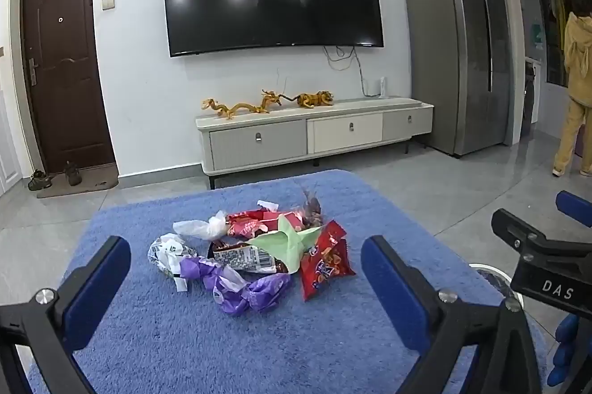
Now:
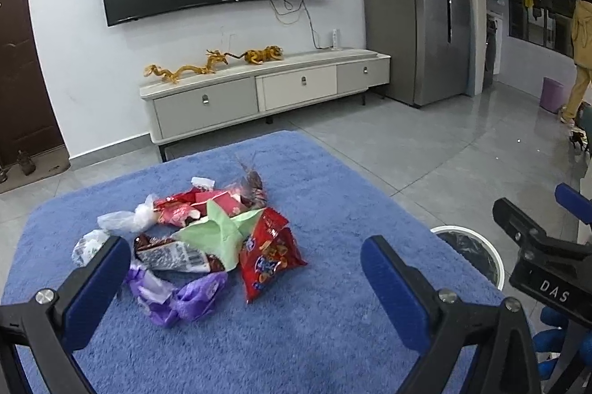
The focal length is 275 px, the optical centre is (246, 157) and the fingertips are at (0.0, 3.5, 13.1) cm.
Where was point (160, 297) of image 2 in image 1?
[236, 286]
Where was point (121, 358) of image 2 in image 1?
[187, 339]
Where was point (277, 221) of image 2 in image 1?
[337, 232]
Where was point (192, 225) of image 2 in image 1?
[262, 236]
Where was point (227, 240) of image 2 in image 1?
[293, 248]
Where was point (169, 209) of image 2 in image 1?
[239, 222]
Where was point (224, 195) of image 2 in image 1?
[290, 214]
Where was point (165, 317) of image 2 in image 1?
[236, 305]
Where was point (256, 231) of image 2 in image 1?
[320, 239]
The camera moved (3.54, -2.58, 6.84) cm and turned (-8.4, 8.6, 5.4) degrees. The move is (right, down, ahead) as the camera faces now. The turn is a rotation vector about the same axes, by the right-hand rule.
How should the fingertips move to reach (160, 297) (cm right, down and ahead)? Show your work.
Same point in image 1: (236, 286)
Lens distortion: too large to triangulate
Depth: about 21.0 cm
Right of the camera: about -7.5 cm
Down from the camera: about 12.3 cm
From the fingertips = (right, down, depth) - fingertips = (-7.5, 12.3, 21.0) - (0.0, 3.5, 13.1) = (-7.5, 8.8, 7.9) cm
Between the fingers? no
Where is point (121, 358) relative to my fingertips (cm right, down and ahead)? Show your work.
Same point in image 1: (187, 339)
Lens distortion: too large to triangulate
Depth: about 18.7 cm
Right of the camera: about -11.7 cm
Down from the camera: about 18.9 cm
From the fingertips = (right, down, depth) - fingertips = (-11.7, 18.9, 18.7) - (0.0, 3.5, 13.1) = (-11.7, 15.4, 5.6) cm
Between the fingers? no
